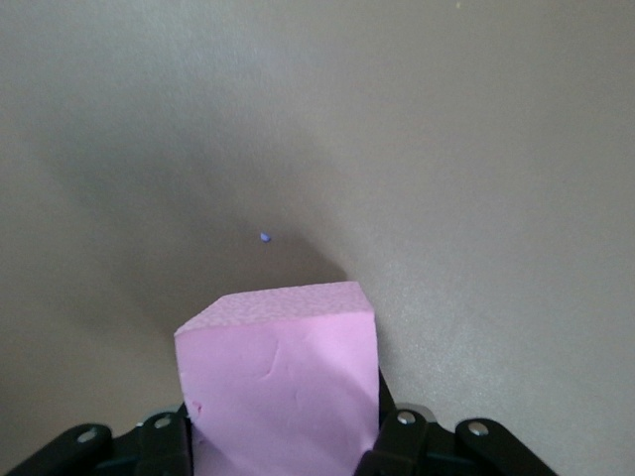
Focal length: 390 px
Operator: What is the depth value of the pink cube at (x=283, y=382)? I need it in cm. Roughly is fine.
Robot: Approx. 11 cm.
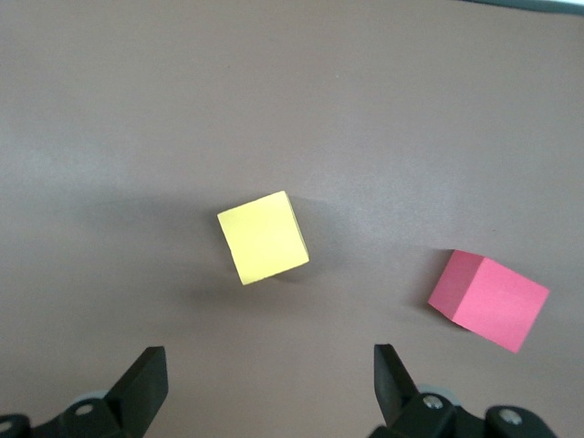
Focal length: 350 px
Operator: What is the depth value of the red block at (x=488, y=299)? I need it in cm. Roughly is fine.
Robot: Approx. 29 cm.
